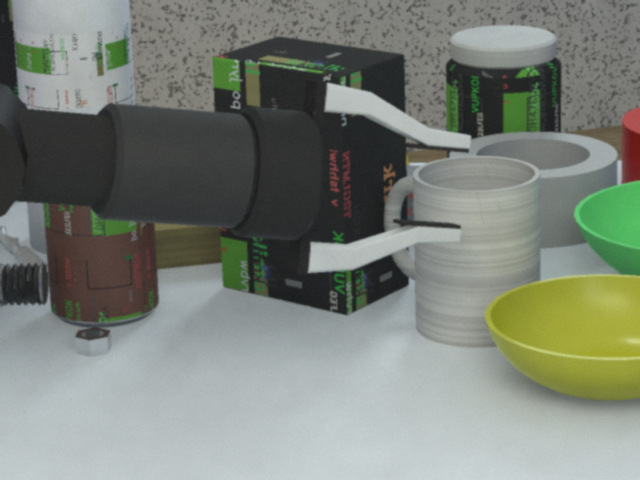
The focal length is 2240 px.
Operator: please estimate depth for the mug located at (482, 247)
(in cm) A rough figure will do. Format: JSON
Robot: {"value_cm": 128}
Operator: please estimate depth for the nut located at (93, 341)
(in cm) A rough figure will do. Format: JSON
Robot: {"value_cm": 130}
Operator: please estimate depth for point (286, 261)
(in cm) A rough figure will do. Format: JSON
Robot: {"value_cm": 137}
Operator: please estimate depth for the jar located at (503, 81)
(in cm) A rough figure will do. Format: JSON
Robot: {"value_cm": 155}
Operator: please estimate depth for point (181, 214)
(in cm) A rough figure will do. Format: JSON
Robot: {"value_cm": 116}
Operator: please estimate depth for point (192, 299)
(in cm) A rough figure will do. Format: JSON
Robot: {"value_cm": 139}
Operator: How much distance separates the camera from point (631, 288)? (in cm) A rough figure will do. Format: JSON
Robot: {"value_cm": 129}
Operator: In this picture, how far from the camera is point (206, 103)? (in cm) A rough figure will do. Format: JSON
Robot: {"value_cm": 441}
